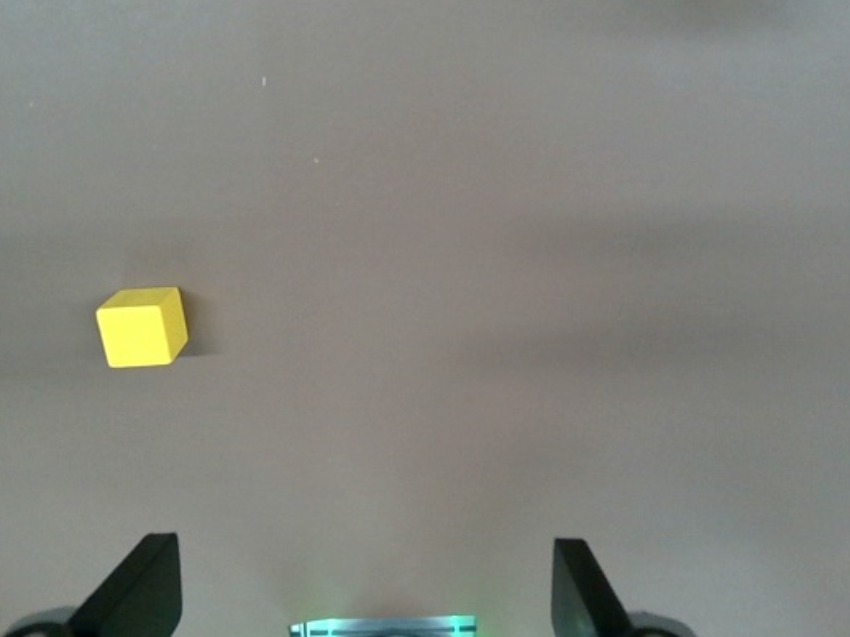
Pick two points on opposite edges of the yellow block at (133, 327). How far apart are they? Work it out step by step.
Actual size ≈ 6.1 cm
Edge pixels: (101, 330), (184, 324)
Size in pixels = √((184 − 101)² + (330 − 324)²) = 83 px
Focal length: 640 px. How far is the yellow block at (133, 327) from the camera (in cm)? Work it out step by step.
Depth = focal length × actual size ÷ size in pixels = 640 × 6.1 ÷ 83 = 47.0 cm
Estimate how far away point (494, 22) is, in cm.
45.9
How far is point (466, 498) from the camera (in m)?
0.60
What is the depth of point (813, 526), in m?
0.63
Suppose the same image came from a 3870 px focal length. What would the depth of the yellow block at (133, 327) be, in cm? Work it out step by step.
Depth = focal length × actual size ÷ size in pixels = 3870 × 6.1 ÷ 83 = 284.4 cm
